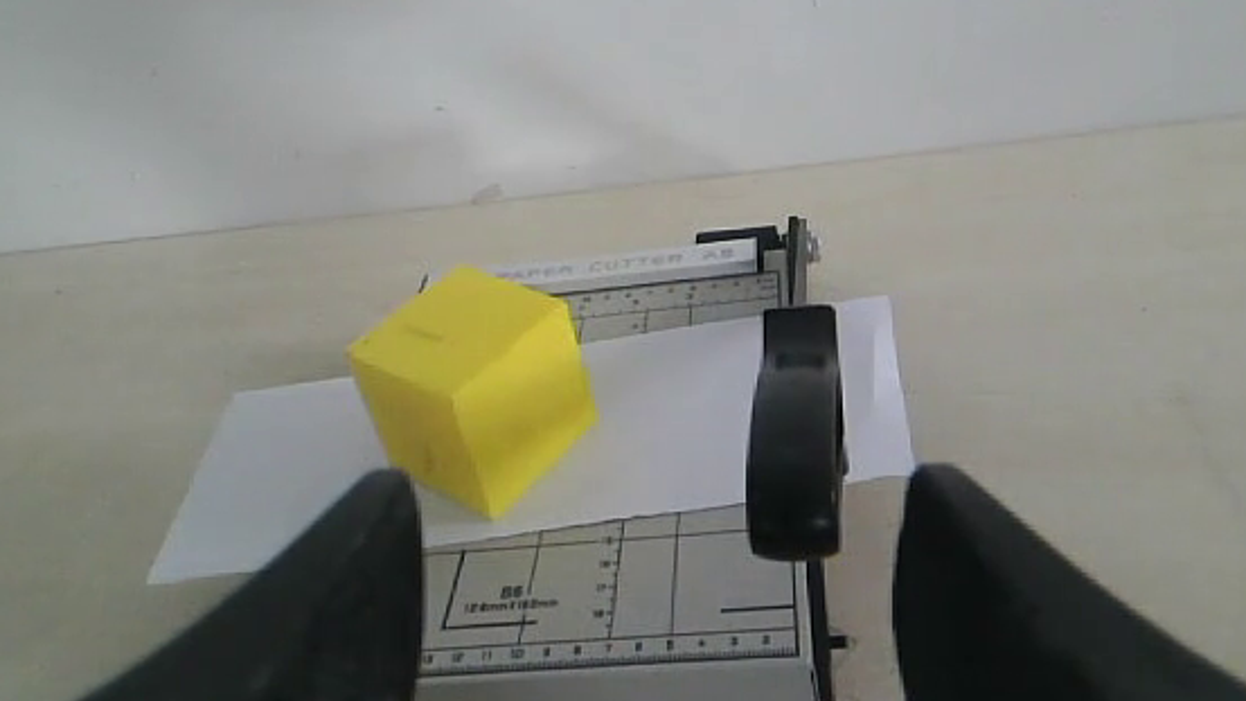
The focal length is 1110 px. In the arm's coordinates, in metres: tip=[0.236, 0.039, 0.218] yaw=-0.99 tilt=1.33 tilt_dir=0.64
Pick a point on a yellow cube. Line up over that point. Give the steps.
Yellow cube: pixel (474, 384)
Going straight down, the gripper lands: below the picture
Error right in the picture: about -0.093 m
Error up in the picture: about 0.206 m
Picture right, in the arm's axes = (cos(yaw), sin(yaw)) = (cos(-0.99), sin(-0.99)) = (0.549, -0.836)
Picture up, in the arm's axes = (-sin(yaw), cos(yaw)) = (0.836, 0.549)
Move = error right * picture right + error up * picture up = -0.093 * (0.549, -0.836) + 0.206 * (0.836, 0.549) = (0.121, 0.191) m
Target = tip + move = (0.236, 0.039) + (0.121, 0.191) = (0.357, 0.230) m
Distance to move = sqrt(0.121^2 + 0.191^2) = 0.226 m
Lined up before moving (within 0.02 m)? 0.226 >= 0.02, so no
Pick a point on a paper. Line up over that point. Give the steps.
Paper: pixel (663, 451)
Going straight down, the gripper lands: below the picture
Error right in the picture: about -0.037 m
Error up in the picture: about 0.222 m
Picture right, in the arm's axes = (cos(yaw), sin(yaw)) = (cos(-0.99), sin(-0.99)) = (0.549, -0.836)
Picture up, in the arm's axes = (-sin(yaw), cos(yaw)) = (0.836, 0.549)
Move = error right * picture right + error up * picture up = -0.037 * (0.549, -0.836) + 0.222 * (0.836, 0.549) = (0.165, 0.153) m
Target = tip + move = (0.236, 0.039) + (0.165, 0.153) = (0.401, 0.192) m
Distance to move = sqrt(0.165^2 + 0.153^2) = 0.225 m
Lined up before moving (within 0.02 m)? 0.225 >= 0.02, so no
